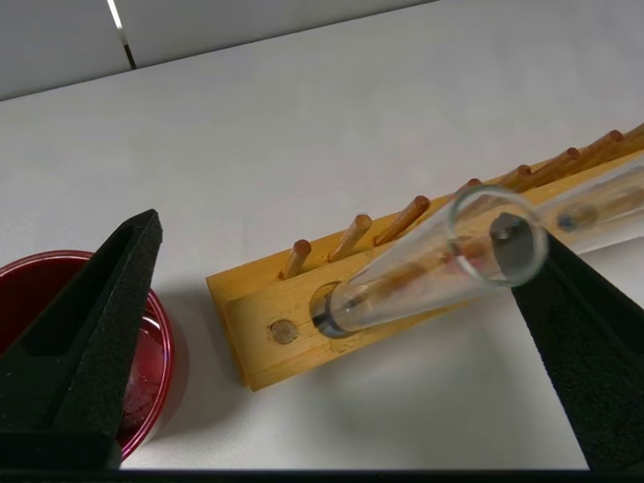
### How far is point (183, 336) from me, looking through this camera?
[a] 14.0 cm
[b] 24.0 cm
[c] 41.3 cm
[b]

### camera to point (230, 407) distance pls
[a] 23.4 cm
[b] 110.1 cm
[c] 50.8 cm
[a]

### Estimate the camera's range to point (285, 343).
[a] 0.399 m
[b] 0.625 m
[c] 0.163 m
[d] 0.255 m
[c]

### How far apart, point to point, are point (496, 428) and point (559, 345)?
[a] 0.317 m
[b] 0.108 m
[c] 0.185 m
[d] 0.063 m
[c]

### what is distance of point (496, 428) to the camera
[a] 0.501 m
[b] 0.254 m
[b]

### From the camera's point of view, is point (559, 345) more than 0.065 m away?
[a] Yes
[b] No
[a]

